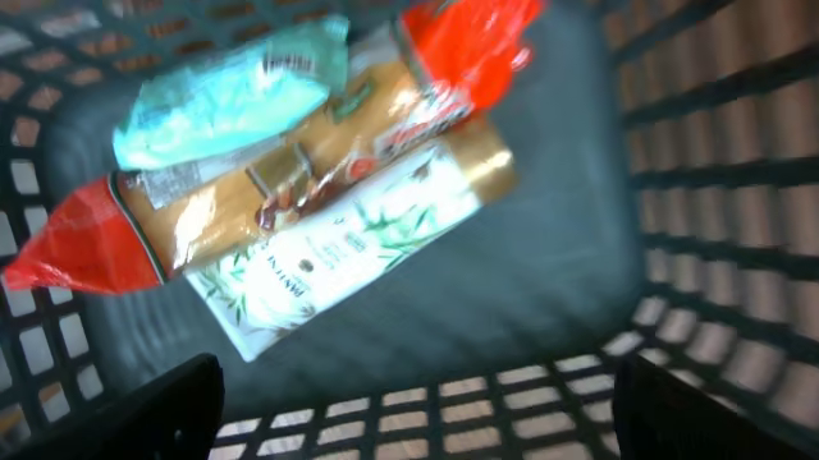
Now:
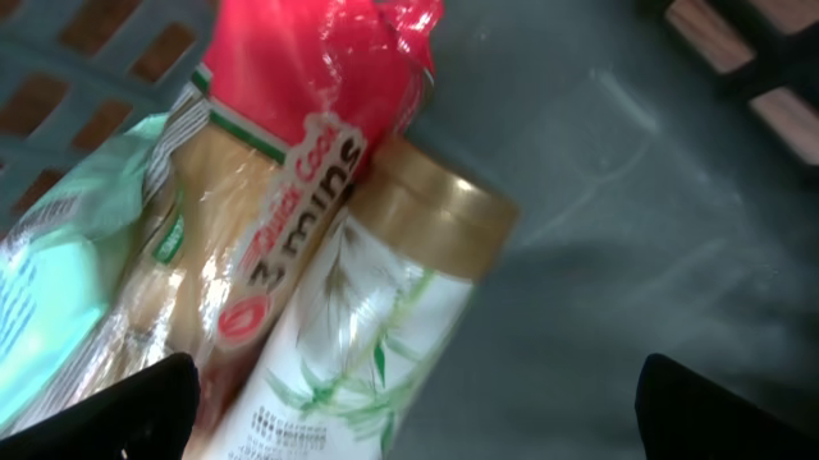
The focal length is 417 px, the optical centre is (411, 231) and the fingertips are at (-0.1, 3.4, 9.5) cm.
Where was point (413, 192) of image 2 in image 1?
[480, 150]
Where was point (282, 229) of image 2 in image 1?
[411, 135]
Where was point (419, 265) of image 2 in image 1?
[467, 183]
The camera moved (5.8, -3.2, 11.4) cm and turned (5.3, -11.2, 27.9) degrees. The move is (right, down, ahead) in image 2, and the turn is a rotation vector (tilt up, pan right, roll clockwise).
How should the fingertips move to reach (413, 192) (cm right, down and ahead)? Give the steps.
Same point in image 1: (480, 150)
Lens distortion: small
Without the rotation = (480, 150) rotated by (-5.3, 11.2, -27.9) degrees = (523, 142)
Disparity in x = 523 - 413 = 110 px
Pixels from centre = 523 - 411 = 112 px
Depth = (focal length × move right - pixels from centre × move ahead) / disparity = (417 × 5.8 - 112 × 11.4) / 110 = (2418.6 - 1276.8) / 110 = 1141.8 / 110 = 10.4 cm
Right of the camera = (x - centre x) × depth / focal length = (413 - 411) × 10.4 / 417 = 0.0 cm
Down from the camera = (y - centre y) × depth / focal length = (192 - 231) × 10.4 / 417 = -1.0 cm
From the fingertips = (right, down, depth) - fingertips = (0.0, -1.0, 10.4) - (-0.1, 3.4, 9.5) = (0.1, -4.4, 0.9) cm
Is that point where the fingertips would close? no
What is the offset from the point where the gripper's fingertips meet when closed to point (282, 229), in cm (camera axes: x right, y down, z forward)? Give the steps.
Same point in image 1: (411, 135)
Lens distortion: small
Without the rotation = (411, 135) rotated by (-5.3, 11.2, -27.9) degrees = (454, 164)
Disparity in x = 454 - 282 = 172 px
Pixels from centre = 454 - 411 = 43 px
Depth = (focal length × move right - pixels from centre × move ahead) / disparity = (417 × 5.8 - 43 × 11.4) / 172 = (2418.6 - 490.2) / 172 = 1928.4 / 172 = 11.2 cm
Right of the camera = (x - centre x) × depth / focal length = (282 - 411) × 11.2 / 417 = -3.5 cm
Down from the camera = (y - centre y) × depth / focal length = (229 - 231) × 11.2 / 417 = -0.1 cm
From the fingertips = (right, down, depth) - fingertips = (-3.5, -0.1, 11.2) - (-0.1, 3.4, 9.5) = (-3.4, -3.5, 1.7) cm
Is that point where the fingertips would close? no
